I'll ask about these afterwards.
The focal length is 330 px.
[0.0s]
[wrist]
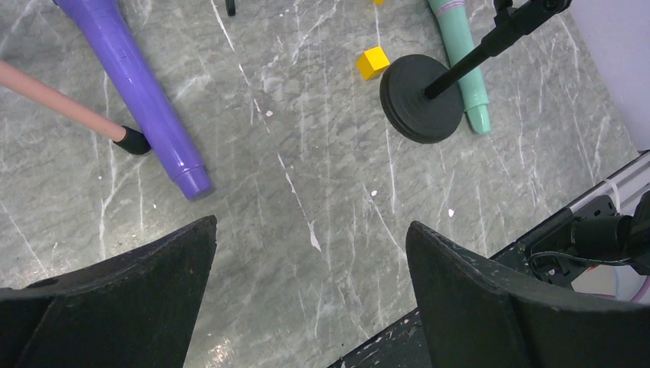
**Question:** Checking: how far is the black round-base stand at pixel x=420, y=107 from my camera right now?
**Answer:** 39.4 centimeters

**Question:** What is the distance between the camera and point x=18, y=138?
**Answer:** 26.7 centimeters

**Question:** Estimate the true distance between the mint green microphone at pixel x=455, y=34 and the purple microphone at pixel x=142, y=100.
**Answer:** 37.7 centimeters

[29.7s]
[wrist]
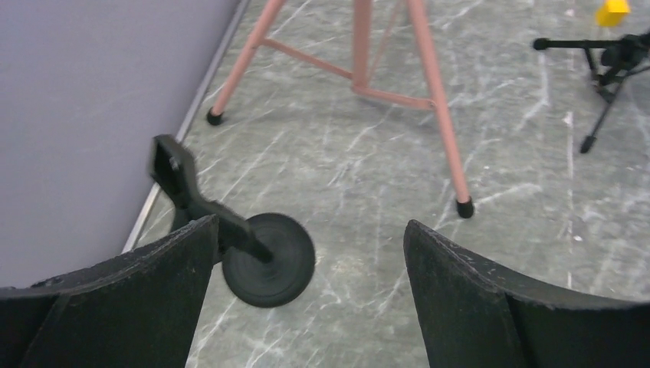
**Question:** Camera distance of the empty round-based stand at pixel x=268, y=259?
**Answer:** 37.4 centimeters

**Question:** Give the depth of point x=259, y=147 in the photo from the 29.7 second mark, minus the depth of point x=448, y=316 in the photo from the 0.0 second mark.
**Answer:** 35.2 centimeters

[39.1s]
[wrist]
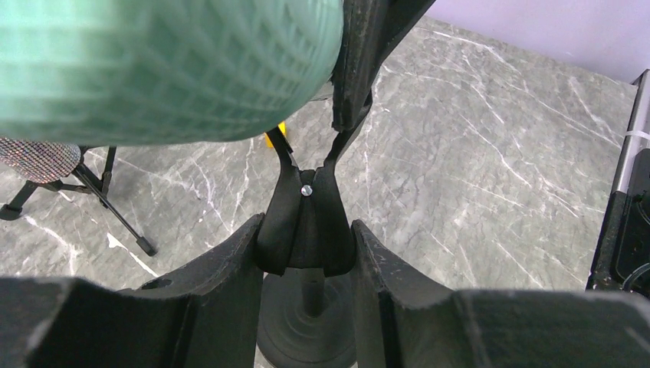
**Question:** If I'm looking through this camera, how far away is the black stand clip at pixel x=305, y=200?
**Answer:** 12.0 centimeters

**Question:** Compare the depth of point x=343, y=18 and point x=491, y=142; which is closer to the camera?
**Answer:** point x=343, y=18

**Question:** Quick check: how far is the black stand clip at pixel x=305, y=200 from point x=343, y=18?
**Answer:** 6.2 centimeters

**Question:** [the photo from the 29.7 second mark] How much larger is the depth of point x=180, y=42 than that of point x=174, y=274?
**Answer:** 35.4 centimeters

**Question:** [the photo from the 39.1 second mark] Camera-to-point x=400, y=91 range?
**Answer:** 48.0 centimeters

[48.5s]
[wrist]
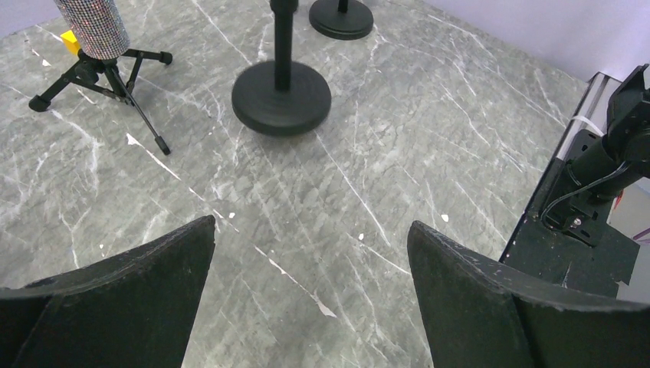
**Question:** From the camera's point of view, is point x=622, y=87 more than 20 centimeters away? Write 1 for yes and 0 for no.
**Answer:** 1

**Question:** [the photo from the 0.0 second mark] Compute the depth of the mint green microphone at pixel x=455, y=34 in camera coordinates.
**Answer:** 42.5 centimeters

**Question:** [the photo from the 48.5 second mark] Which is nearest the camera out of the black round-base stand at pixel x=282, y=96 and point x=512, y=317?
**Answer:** point x=512, y=317

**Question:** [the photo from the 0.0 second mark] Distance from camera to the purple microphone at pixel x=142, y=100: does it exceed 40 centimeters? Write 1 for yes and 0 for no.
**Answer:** 0

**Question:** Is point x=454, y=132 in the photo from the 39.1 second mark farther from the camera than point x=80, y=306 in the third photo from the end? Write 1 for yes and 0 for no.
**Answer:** 1

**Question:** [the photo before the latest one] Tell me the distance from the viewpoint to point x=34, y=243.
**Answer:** 34.6 centimeters

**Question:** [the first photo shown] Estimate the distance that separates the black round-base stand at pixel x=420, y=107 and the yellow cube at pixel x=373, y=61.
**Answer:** 7.8 centimeters

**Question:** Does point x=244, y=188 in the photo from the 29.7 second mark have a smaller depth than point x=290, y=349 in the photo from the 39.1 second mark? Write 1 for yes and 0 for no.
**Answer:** 0

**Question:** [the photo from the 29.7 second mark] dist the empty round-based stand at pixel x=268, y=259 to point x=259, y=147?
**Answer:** 15.8 centimeters

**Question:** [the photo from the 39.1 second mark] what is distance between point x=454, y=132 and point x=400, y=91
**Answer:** 10.1 centimeters

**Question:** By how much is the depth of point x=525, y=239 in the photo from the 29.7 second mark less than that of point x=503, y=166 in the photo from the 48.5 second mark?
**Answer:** 6.1 centimeters

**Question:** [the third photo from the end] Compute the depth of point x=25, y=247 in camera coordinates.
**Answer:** 32.0 centimeters

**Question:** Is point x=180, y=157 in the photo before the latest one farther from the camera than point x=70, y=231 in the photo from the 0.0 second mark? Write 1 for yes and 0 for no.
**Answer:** 1

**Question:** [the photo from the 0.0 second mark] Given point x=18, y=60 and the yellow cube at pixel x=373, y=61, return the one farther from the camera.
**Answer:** the yellow cube at pixel x=373, y=61

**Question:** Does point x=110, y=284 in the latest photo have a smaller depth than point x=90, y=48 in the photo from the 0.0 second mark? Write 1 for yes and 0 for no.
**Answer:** 1

